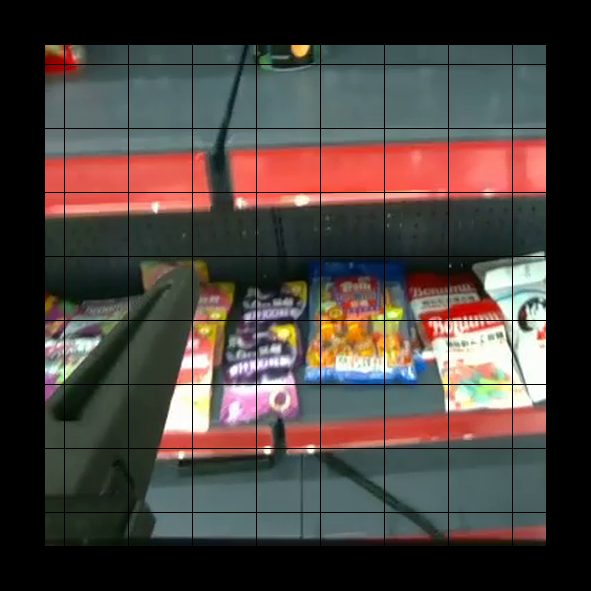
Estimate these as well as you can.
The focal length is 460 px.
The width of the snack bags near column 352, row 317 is 155 millimetres.
